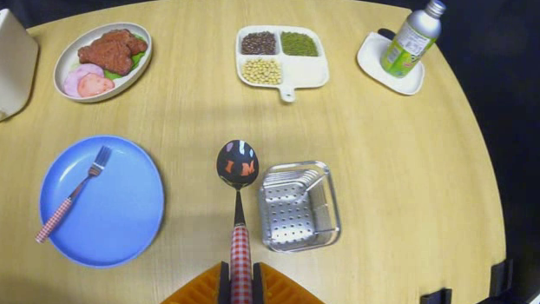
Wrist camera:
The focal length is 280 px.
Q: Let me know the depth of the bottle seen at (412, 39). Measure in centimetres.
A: 37cm from the camera.
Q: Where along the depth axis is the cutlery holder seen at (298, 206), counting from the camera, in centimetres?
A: Somewhere near 36cm.
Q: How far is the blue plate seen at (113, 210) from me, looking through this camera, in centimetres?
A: It's 34cm away.
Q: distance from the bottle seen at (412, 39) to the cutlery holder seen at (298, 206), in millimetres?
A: approx 338mm
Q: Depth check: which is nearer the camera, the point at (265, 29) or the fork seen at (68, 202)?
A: The fork seen at (68, 202), I think.
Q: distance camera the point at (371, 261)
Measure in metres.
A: 0.34m.
